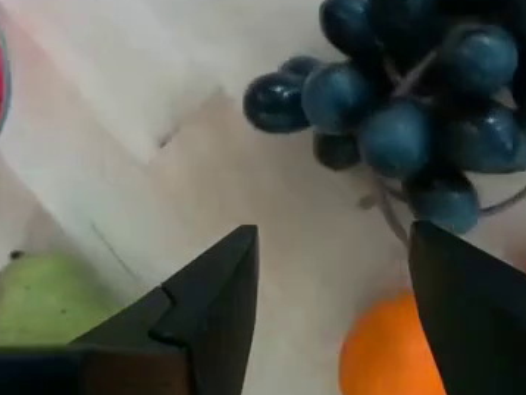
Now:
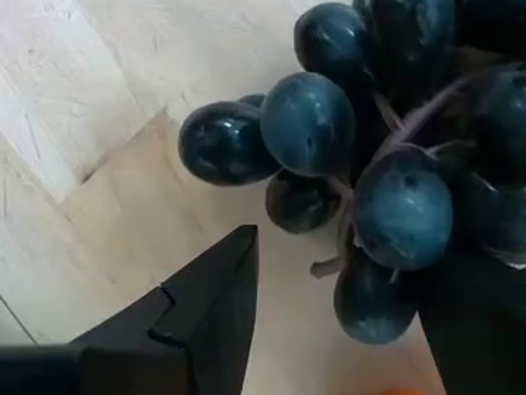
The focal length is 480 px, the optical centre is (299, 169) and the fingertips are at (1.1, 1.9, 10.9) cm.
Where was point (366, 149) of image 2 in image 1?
[378, 102]
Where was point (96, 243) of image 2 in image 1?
[176, 195]
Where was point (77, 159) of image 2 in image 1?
[155, 130]
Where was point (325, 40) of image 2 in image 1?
[342, 19]
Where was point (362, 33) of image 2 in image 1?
[368, 11]
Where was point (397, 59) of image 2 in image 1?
[395, 29]
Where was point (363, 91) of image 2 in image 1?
[374, 56]
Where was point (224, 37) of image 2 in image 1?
[265, 20]
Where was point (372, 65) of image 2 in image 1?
[380, 31]
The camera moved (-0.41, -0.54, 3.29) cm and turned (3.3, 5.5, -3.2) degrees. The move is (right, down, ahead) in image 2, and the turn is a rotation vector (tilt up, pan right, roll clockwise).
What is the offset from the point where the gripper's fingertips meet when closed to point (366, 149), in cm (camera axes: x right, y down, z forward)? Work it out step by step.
Same point in image 1: (378, 102)
Lens distortion: small
Without the rotation = (378, 102) rotated by (-3.3, -5.5, 3.2) degrees = (334, 134)
Parallax in x = 334 - 366 = -32 px
Pixels from centre = 334 - 299 = 35 px
Depth = (focal length · move right - pixels from centre · move ahead) / parallax = (480 · (-0.41) - 35 · 3.29) / (-32) = (-196.8 - 115.15) / (-32) = -311.95 / (-32) = 9.7 cm
Right of the camera = (x - centre x) · depth / focal length = (366 - 299) · 9.7 / 480 = 1.4 cm
Down from the camera = (y - centre y) · depth / focal length = (149 - 169) · 9.7 / 480 = -0.4 cm
From the fingertips = (right, down, depth) - fingertips = (1.4, -0.4, 9.7) - (1.1, 1.9, 10.9) = (0.3, -2.3, -1.2) cm
Between the fingers? no
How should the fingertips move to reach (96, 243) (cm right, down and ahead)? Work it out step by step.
Same point in image 1: (176, 195)
Lens distortion: small
Without the rotation = (176, 195) rotated by (-3.3, -5.5, 3.2) degrees = (123, 216)
Parallax in x = 123 - 96 = 27 px
Pixels from centre = 123 - 299 = -176 px
Depth = (focal length · move right - pixels from centre · move ahead) / parallax = (480 · (-0.41) - (-176) · 3.29) / 27 = (-196.8 - (-579.04)) / 27 = 382.24 / 27 = 14.2 cm
Right of the camera = (x - centre x) · depth / focal length = (96 - 299) · 14.2 / 480 = -6.0 cm
Down from the camera = (y - centre y) · depth / focal length = (243 - 169) · 14.2 / 480 = 2.2 cm
From the fingertips = (right, down, depth) - fingertips = (-6.0, 2.2, 14.2) - (1.1, 1.9, 10.9) = (-7.1, 0.3, 3.3) cm
Between the fingers? no
